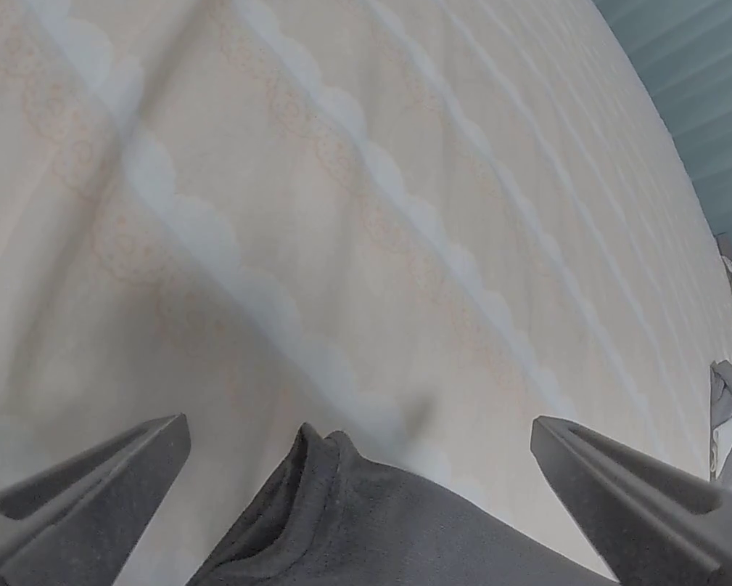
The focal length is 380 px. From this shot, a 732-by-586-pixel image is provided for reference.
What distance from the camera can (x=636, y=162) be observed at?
434mm

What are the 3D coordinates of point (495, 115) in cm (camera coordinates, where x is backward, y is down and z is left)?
(-21.6, -11.1, -8.4)

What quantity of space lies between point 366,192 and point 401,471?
10.3 cm

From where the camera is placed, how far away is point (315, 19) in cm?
14.3

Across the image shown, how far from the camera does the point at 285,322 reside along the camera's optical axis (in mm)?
115

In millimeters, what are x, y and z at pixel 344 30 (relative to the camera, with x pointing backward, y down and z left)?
(-152, -123, 10)

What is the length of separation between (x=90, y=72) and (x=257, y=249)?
7.8 centimetres

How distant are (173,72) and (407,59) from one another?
0.406 feet

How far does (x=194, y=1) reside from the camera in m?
0.11

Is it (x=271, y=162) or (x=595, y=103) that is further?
(x=595, y=103)

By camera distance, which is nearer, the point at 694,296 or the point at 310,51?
the point at 310,51

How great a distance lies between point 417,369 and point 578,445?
0.07 m

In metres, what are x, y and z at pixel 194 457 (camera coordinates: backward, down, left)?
(-0.093, 0.045, 0.045)

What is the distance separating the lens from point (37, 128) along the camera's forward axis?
3.00 inches

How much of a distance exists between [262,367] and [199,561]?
0.06 m

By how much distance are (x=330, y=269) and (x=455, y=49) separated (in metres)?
0.18

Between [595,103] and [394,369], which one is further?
[595,103]

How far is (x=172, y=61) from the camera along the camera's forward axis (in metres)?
0.10

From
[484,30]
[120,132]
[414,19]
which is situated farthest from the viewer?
[484,30]

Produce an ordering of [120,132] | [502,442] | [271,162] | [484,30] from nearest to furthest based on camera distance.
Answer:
1. [120,132]
2. [271,162]
3. [502,442]
4. [484,30]

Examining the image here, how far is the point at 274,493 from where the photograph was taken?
0.339 feet

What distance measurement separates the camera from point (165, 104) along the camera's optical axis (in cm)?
10.0

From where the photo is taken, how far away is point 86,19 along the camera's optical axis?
85 millimetres
